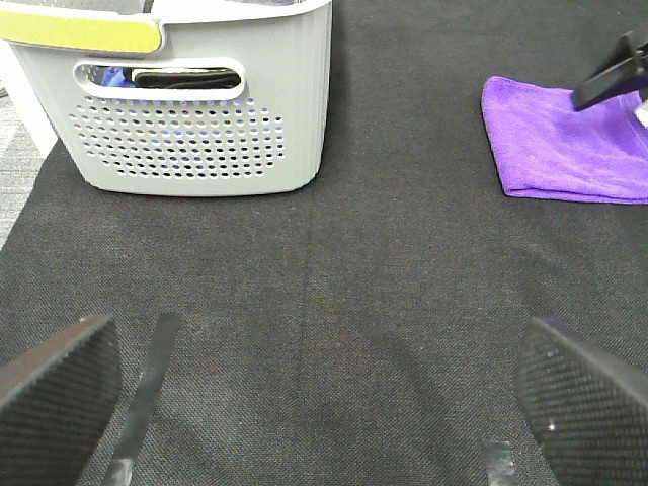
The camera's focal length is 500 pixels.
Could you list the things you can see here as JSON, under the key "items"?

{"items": ["plastic basket", "folded cloth", "dark fabric surface", "ridged gripper fingers", "dark pointed object at the right edge"]}

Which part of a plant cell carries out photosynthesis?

The chloroplast

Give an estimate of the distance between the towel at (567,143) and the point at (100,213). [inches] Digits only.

17.7

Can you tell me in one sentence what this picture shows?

A dark fabric-covered surface holds a plastic basket with small holes and a folded cloth, with ridged gripper fingers reaching in from the lower corners.

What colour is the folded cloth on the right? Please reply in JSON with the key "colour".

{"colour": "purple"}

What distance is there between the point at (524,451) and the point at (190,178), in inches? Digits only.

13.1

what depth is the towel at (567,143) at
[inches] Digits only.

19.3

